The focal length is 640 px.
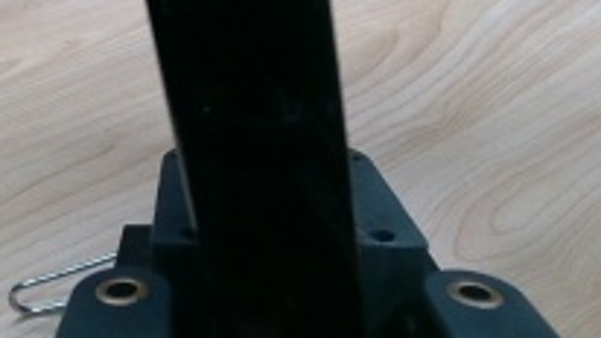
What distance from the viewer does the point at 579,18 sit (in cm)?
40.3

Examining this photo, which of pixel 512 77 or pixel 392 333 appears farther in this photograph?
pixel 512 77

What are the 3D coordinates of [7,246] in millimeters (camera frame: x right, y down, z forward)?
(-101, 27, 206)

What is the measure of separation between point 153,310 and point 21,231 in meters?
0.17

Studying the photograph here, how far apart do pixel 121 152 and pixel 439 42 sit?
19.4 cm

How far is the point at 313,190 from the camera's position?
0.07m

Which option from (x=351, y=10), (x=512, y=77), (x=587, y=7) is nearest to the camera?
(x=512, y=77)

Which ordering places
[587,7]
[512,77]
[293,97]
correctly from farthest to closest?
[587,7], [512,77], [293,97]

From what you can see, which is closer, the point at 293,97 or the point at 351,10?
the point at 293,97

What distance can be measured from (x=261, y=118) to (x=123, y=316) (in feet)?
0.09

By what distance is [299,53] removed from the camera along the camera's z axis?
0.06 meters

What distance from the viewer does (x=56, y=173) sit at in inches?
9.43

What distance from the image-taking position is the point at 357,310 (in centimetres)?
7.5

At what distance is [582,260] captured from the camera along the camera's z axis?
236 mm

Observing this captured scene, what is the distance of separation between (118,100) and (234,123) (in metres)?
0.24

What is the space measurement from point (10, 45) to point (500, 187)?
0.25 metres

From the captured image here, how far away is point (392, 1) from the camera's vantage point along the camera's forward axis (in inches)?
15.88

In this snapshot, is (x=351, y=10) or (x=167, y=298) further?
(x=351, y=10)

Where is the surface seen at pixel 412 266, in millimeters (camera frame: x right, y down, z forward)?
(14, 12, 84)

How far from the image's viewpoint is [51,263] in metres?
0.20

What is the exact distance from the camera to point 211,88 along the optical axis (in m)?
0.06

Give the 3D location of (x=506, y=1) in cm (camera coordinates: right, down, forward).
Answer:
(12.5, -10.5, 41.7)

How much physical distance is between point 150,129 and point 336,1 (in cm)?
17.5
